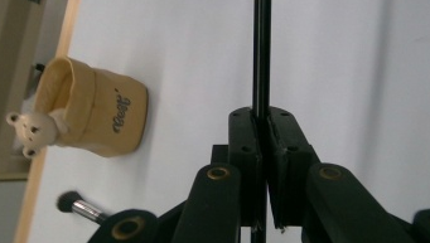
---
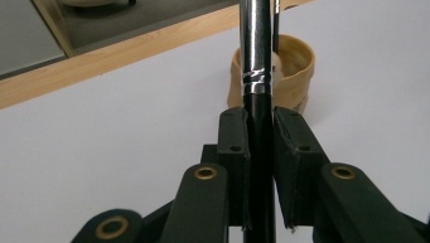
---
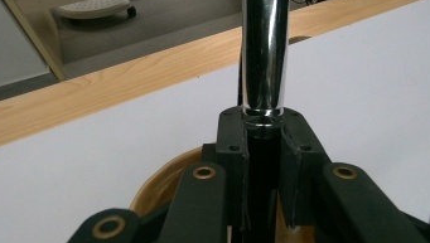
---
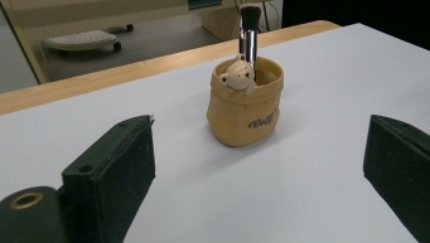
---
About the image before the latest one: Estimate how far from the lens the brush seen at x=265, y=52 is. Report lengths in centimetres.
8.9
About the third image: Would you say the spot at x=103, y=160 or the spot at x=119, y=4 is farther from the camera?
spot at x=119, y=4
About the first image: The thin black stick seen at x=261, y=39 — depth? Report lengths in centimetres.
8.7
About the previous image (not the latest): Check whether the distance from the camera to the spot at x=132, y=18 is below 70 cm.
no
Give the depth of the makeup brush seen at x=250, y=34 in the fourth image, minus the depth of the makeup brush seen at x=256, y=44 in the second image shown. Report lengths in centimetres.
21.0
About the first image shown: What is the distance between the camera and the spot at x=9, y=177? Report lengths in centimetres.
126.4
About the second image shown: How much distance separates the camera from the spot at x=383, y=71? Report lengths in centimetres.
33.5
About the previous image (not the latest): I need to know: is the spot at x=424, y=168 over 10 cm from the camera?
yes
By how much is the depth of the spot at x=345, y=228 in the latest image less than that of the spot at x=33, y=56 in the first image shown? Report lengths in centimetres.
108.4
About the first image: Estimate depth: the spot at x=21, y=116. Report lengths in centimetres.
20.7
